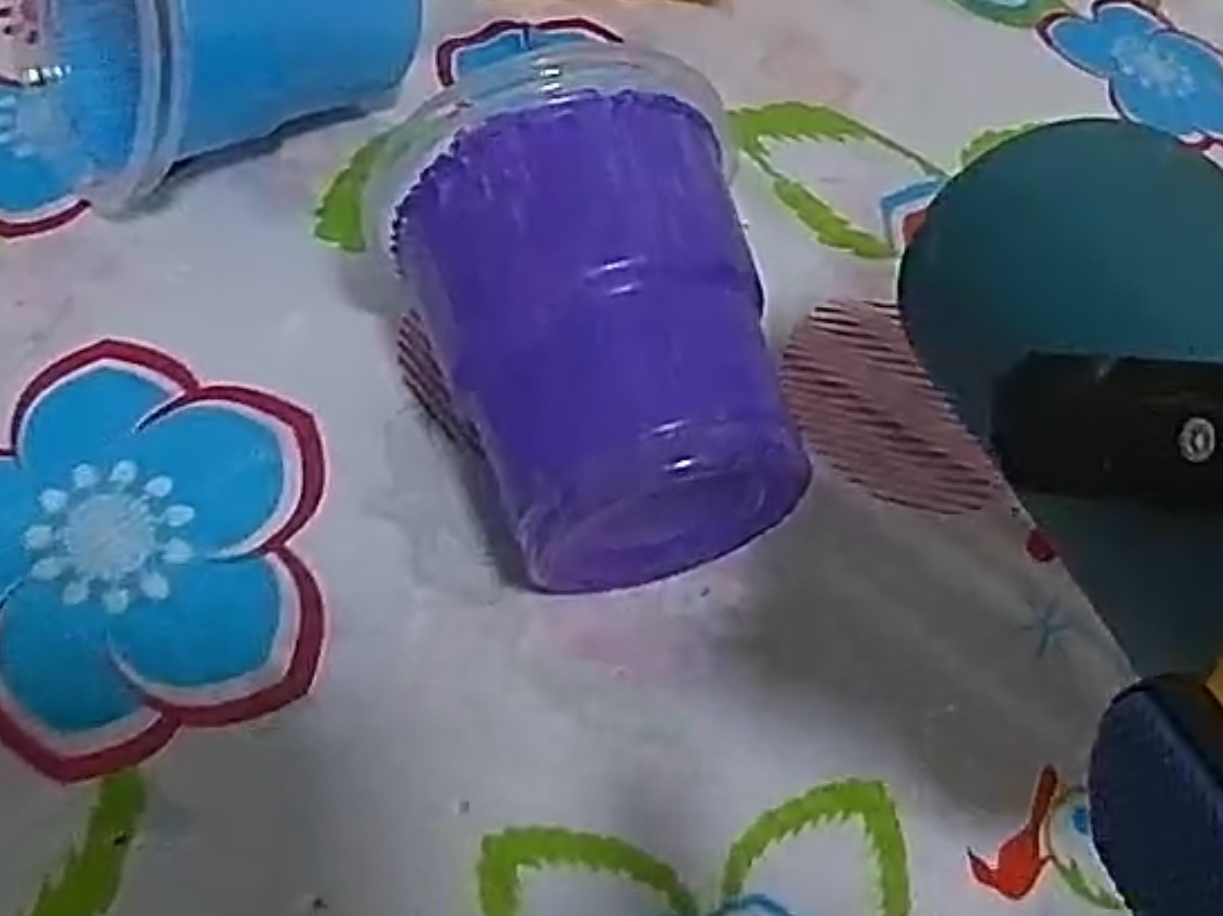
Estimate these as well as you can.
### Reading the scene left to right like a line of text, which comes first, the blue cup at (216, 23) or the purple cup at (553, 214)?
The blue cup.

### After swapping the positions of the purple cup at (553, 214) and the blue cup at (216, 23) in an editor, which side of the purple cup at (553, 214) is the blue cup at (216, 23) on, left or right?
Right.

